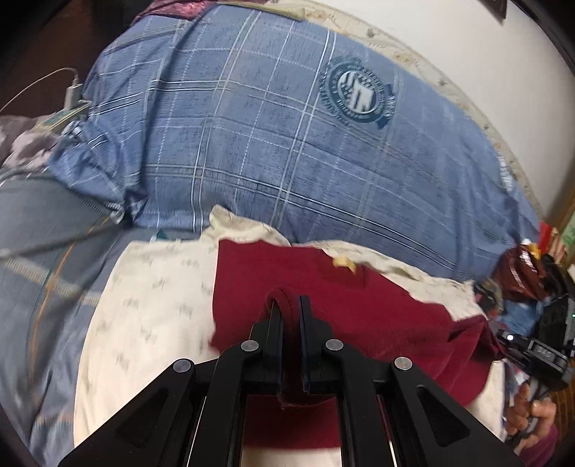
Quick one: point [240, 143] or point [440, 186], which is farther out from the camera? Tell me briefly.
Looks like point [440, 186].
Locate the large blue plaid blanket and estimate the distance from the camera (centimeters).
[273, 129], 36.7 centimetres
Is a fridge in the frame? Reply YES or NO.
NO
